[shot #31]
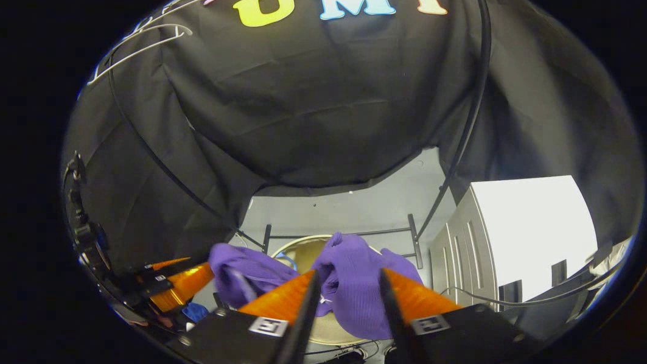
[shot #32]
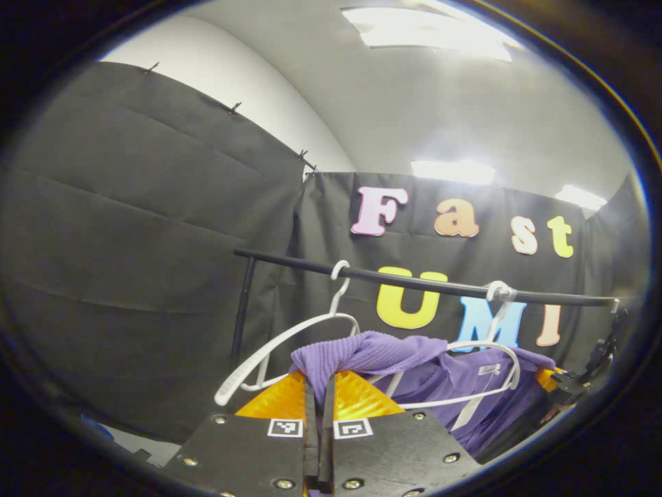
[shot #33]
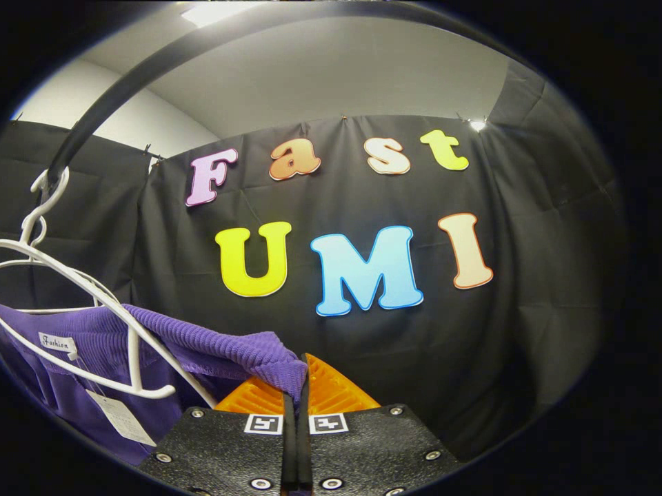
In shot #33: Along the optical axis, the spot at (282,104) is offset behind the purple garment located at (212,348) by 217.6 centimetres.
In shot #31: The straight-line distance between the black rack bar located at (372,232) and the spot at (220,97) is 120.9 centimetres.
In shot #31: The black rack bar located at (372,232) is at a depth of 100.0 centimetres.
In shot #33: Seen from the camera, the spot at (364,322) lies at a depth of 70.3 centimetres.
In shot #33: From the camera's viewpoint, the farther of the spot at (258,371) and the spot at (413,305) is the spot at (413,305).
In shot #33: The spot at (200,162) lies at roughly 99.7 centimetres from the camera.
